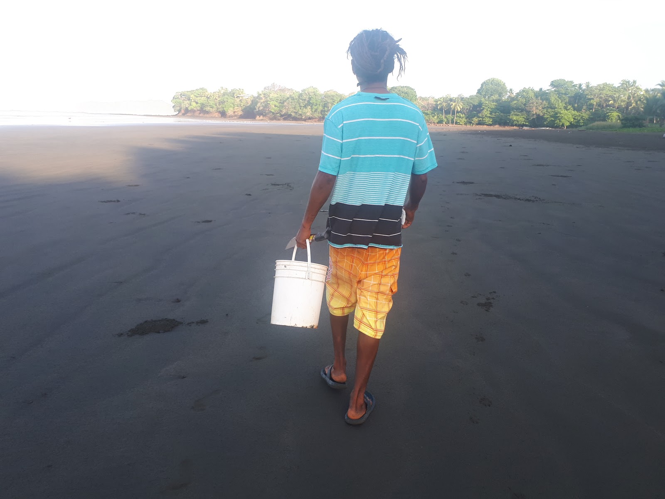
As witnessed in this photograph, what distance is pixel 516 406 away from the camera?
2.04 metres

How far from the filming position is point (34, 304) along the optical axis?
113 inches

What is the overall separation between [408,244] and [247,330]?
2.21 m

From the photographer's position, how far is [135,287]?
3189 millimetres

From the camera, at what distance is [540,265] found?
3.77m

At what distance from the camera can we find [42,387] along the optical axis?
2.08 meters

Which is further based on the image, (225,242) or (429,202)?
(429,202)

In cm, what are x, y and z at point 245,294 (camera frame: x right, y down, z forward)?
(-65, 33, 318)

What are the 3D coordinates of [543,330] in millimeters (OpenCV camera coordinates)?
(1338, 512, 2711)

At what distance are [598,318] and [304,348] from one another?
1.96m

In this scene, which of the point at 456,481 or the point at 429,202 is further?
the point at 429,202

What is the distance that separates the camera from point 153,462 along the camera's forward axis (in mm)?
1688

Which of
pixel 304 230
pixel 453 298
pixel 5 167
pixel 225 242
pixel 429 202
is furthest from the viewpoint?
pixel 5 167

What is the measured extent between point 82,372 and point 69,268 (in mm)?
1573

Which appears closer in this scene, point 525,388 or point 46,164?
point 525,388

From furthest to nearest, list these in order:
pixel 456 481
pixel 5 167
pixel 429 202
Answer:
pixel 5 167, pixel 429 202, pixel 456 481

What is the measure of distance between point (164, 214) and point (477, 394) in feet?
13.6

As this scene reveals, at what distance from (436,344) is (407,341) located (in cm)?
17

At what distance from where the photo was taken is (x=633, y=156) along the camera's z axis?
11.1 meters

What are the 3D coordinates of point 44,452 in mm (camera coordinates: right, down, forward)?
(-1152, 813, 1715)

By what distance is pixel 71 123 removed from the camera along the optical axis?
23.4m

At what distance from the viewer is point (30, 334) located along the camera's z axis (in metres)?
2.52

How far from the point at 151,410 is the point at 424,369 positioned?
4.55ft
